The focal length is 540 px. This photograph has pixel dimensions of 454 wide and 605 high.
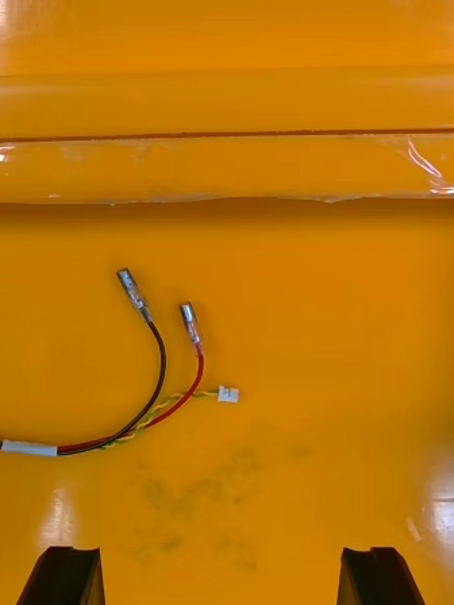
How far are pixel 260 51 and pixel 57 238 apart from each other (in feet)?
0.335

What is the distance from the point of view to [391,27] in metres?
0.187

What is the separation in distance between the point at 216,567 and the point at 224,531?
2.1cm

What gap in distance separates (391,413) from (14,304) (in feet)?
0.533

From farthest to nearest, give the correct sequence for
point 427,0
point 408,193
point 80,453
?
point 80,453 > point 427,0 > point 408,193

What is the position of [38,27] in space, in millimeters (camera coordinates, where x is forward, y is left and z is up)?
(187, 67, 97)

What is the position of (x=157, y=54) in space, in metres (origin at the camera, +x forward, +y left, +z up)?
(0.189, 0.025, 0.088)

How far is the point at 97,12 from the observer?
0.185m

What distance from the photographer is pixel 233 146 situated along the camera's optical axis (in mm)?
135

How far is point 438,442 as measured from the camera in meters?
0.229

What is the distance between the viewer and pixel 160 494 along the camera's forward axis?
237mm

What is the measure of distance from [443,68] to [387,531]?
19.6 cm

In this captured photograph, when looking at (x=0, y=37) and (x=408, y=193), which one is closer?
(x=408, y=193)

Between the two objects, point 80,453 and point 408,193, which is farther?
point 80,453

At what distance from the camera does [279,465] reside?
23.3 centimetres

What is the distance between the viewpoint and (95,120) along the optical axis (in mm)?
134

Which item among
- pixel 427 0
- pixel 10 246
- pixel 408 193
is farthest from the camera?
pixel 10 246

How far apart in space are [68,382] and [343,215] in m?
0.131

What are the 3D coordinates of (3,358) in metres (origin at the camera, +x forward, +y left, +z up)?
(0.220, 0.093, -0.023)

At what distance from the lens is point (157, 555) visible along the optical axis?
0.805ft

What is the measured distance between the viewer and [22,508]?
0.785 feet

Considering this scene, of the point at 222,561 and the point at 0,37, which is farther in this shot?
the point at 222,561
